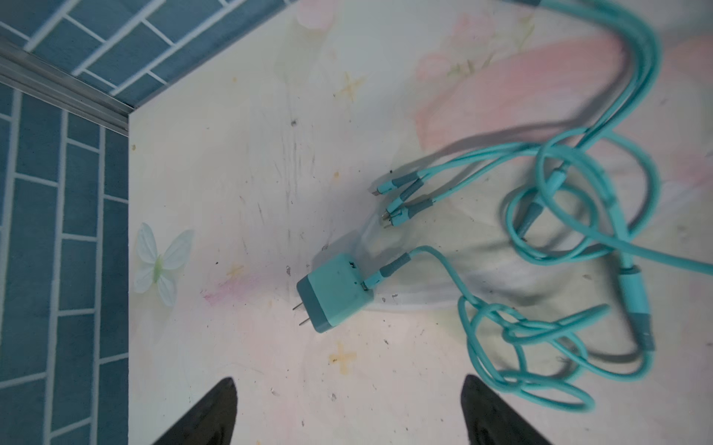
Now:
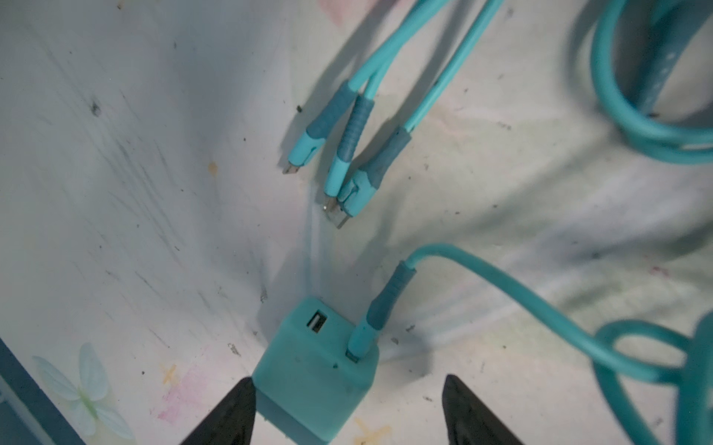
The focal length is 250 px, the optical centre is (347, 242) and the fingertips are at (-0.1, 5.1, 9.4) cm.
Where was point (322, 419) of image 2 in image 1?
[335, 308]
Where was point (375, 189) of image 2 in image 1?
[409, 218]
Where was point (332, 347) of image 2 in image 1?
[355, 277]
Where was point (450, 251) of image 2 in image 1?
[435, 252]
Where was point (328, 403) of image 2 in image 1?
[342, 299]
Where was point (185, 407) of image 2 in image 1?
[229, 296]
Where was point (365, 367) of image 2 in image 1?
[368, 295]
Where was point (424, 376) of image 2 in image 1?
[390, 326]
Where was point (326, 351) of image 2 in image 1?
[353, 276]
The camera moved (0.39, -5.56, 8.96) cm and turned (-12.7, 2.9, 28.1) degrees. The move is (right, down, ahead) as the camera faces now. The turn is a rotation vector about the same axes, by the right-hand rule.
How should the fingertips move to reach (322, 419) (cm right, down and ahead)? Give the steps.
In image 1: (335, 308)
Lens distortion: small
Corrected for the turn = (335, 308) rotated by (12.7, -2.9, -28.1) degrees = (342, 254)
Disparity in y = 254 - 419 = -165 px
Pixels from centre = 254 - 242 = 12 px
Depth = (focal length · move down - pixels from centre · move ahead) / disparity = (250 · (-5.56) - 12 · 8.96) / (-165) = (-1390 - 107.52) / (-165) = -1497.52 / (-165) = 9.1 cm
Right of the camera ≈ -0.9 cm
Down from the camera ≈ 6.0 cm
Offset = (right, down, depth) - fingertips = (-0.9, 6.0, 9.1) - (-0.1, 5.1, 9.4) = (-0.8, 0.9, -0.3) cm
Would closing now pinch that exact spot? yes
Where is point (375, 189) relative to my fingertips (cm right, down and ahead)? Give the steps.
In image 1: (409, 218)
Lens distortion: small
Corrected for the turn = (409, 218) rotated by (12.7, -2.9, -28.1) degrees = (366, 137)
Disparity in y = 137 - 189 = -52 px
Pixels from centre = 137 - 242 = -105 px
Depth = (focal length · move down - pixels from centre · move ahead) / disparity = (250 · (-5.56) - (-105) · 8.96) / (-52) = (-1390 - (-940.8)) / (-52) = -449.2 / (-52) = 8.6 cm
Right of the camera = (x - centre x) · depth / focal length = (375 - 347) · 8.6 / 250 = 1.0 cm
Down from the camera = (y - centre y) · depth / focal length = (189 - 242) · 8.6 / 250 = -1.8 cm
Offset = (right, down, depth) - fingertips = (1.0, -1.8, 8.6) - (-0.1, 5.1, 9.4) = (1.1, -6.9, -0.8) cm
Would closing now pinch that exact spot? no
